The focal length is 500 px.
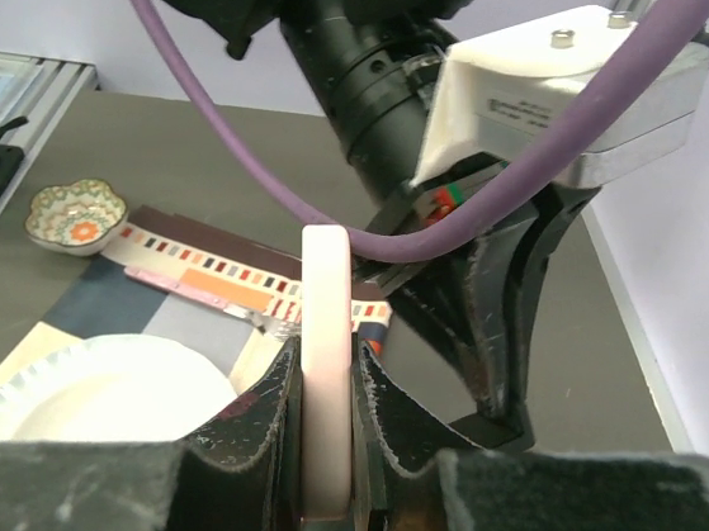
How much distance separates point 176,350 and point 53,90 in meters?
0.494

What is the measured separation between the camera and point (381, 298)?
1.728ft

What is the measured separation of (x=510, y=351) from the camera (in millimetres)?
220

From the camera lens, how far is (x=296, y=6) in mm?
210

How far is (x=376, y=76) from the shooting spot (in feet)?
0.643

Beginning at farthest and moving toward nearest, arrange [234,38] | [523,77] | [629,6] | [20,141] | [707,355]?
1. [629,6]
2. [20,141]
3. [707,355]
4. [234,38]
5. [523,77]

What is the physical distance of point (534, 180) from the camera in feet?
0.368

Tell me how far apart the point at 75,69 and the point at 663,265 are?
32.79 inches

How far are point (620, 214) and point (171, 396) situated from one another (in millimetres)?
584

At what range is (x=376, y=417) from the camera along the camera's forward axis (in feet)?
0.289

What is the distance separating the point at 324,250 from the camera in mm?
127

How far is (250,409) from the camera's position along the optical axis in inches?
3.60

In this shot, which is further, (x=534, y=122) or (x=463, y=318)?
(x=463, y=318)

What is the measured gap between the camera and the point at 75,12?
685 millimetres

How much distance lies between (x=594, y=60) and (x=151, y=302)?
1.530 ft

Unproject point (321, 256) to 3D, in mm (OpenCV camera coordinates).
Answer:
(-8, -2, 126)

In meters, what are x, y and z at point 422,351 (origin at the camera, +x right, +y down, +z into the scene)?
(0.069, 0.088, 0.503)

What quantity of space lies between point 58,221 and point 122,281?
0.108 metres

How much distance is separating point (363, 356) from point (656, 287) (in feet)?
1.849

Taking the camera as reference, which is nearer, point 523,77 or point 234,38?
point 523,77

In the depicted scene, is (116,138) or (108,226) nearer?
(108,226)

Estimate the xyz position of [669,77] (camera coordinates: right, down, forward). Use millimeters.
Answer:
(69, -41, 111)

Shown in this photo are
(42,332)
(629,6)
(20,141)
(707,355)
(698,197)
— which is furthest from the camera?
(629,6)
